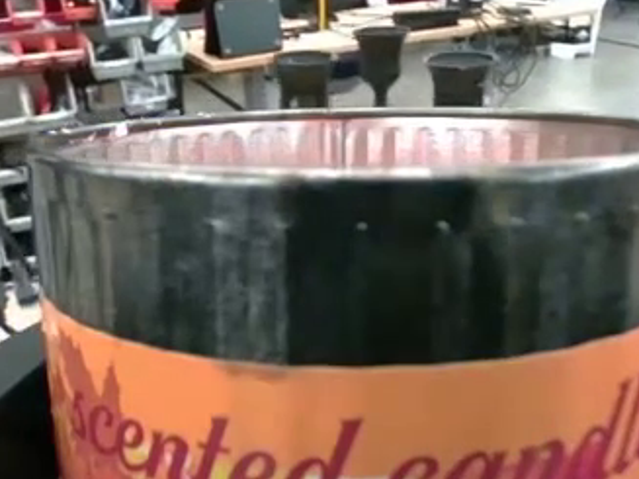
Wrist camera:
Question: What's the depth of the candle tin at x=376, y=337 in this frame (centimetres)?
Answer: Around 5.2 centimeters.

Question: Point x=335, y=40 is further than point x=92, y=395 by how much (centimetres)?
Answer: Close to 234.8 centimeters.

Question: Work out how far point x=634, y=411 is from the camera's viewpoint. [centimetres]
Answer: It's 5.9 centimeters away.

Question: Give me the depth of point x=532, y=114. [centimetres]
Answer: About 10.3 centimeters from the camera.

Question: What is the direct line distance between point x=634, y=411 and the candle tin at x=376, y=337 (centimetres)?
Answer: 2.6 centimeters or so.

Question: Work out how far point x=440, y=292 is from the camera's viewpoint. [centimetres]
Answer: 5.1 centimeters from the camera.

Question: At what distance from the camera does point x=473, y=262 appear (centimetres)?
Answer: Close to 5.1 centimeters.

